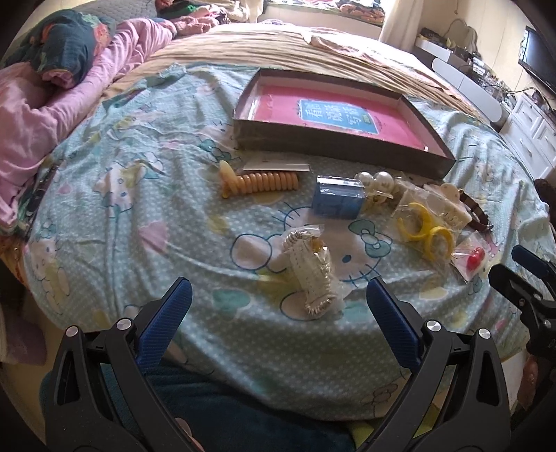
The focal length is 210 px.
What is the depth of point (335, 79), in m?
0.337
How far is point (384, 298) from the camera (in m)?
0.088
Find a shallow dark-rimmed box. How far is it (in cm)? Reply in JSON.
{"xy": [309, 113], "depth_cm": 28.9}
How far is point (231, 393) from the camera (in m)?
0.126
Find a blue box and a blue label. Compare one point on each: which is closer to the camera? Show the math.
Blue box: pixel (338, 196), depth ≈ 17.0 cm
Blue label: pixel (333, 113), depth ≈ 29.6 cm
Depths: 17.0 < 29.6
Answer: blue box
